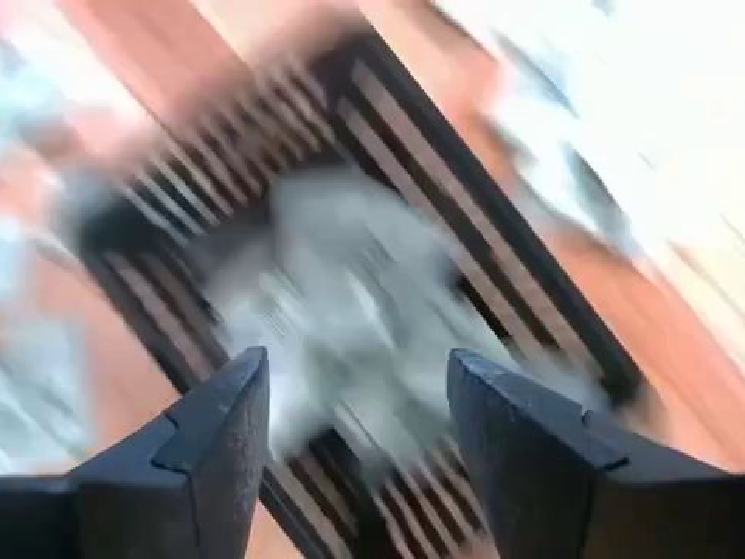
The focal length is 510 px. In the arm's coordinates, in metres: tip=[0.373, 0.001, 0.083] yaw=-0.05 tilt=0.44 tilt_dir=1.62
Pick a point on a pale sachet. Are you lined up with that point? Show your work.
Pale sachet: pixel (348, 336)
Going straight down, the gripper lands at: (353, 346)
Gap right in the picture: about -0.002 m
Gap up in the picture: about 0.004 m
Picture right, in the arm's axes = (cos(yaw), sin(yaw)) = (cos(-0.05), sin(-0.05)) = (0.999, -0.050)
Picture up, in the arm's axes = (-sin(yaw), cos(yaw)) = (0.050, 0.999)
Move = gap right * picture right + gap up * picture up = -0.002 * (0.999, -0.050) + 0.004 * (0.050, 0.999) = (-0.002, 0.004) m
New position = tip + move = (0.373, 0.001) + (-0.002, 0.004) = (0.371, 0.005) m
Length of the move = sqrt((-0.002)^2 + 0.004^2) = 0.004 m
Lined up (within 0.02 m)? 0.004 < 0.02, so yes
